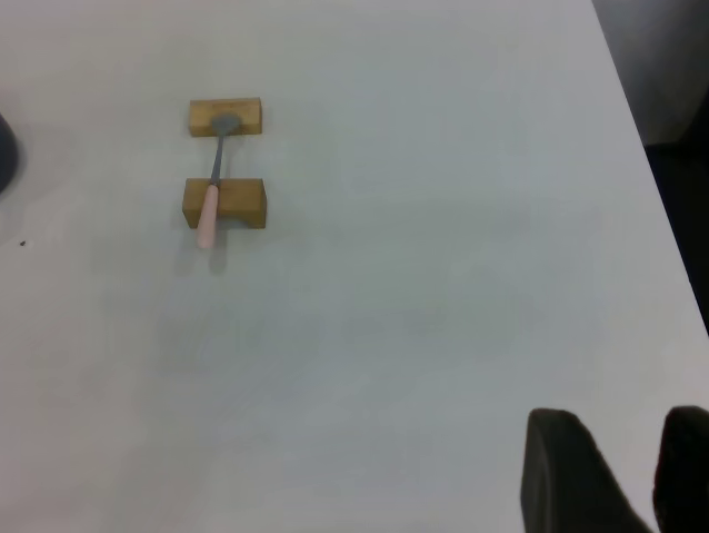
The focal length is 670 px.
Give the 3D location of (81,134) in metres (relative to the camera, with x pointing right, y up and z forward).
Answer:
(-0.239, 0.116, 0.597)

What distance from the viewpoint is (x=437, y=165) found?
58.6cm

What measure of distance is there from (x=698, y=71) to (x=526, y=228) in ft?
2.187

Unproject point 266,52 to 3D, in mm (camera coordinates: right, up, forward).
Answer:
(-84, 204, 649)

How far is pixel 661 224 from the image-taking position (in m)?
0.560

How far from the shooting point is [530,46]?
0.658m

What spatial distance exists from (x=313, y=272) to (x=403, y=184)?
11.4cm

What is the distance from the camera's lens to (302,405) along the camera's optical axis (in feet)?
1.569

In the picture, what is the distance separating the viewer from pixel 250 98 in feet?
1.966

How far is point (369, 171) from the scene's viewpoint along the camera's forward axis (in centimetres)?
58.1

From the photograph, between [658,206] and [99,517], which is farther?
[658,206]

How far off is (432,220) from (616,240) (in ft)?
0.483

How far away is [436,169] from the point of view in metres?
0.584

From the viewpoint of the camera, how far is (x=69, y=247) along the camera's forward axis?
1.768 feet

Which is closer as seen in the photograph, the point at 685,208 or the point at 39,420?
the point at 39,420

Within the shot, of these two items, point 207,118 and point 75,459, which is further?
point 207,118

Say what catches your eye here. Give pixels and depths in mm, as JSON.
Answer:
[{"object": "spoon", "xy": [208, 216], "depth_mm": 511}]

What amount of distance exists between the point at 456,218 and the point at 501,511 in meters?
0.230
